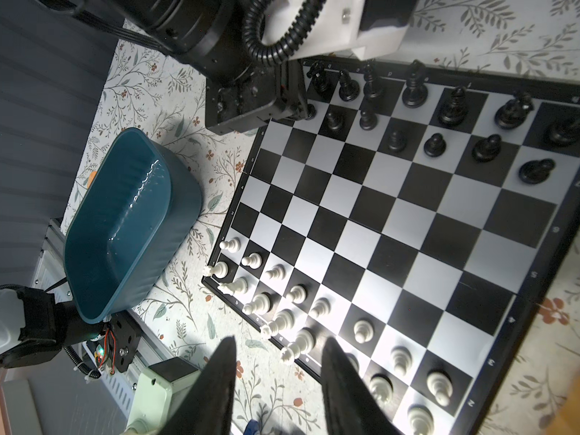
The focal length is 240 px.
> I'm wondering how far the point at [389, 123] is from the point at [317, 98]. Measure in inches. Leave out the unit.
3.2
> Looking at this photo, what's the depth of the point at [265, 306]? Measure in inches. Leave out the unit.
10.1
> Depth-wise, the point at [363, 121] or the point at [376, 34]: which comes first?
point at [376, 34]
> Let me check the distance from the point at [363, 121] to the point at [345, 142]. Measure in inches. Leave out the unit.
0.9
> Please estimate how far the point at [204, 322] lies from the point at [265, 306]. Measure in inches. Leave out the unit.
4.6
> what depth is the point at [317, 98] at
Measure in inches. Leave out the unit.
10.3
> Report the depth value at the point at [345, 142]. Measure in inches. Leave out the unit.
9.6
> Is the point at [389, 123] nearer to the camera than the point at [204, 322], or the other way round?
point at [389, 123]
